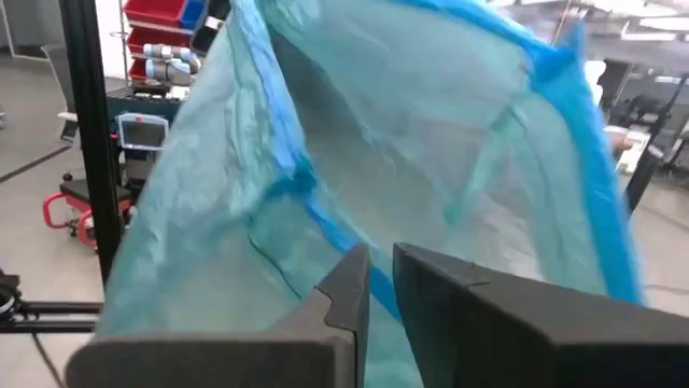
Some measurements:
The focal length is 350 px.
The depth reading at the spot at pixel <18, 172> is 2.92 m.
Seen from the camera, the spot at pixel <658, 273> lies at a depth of 3.01 m.
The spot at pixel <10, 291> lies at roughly 0.74 m from the camera.
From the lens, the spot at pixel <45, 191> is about 2.73 m away.
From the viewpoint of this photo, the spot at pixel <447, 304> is 0.07 m away.
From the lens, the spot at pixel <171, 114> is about 2.32 m away.
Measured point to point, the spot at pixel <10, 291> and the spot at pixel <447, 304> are 1.01 m apart.
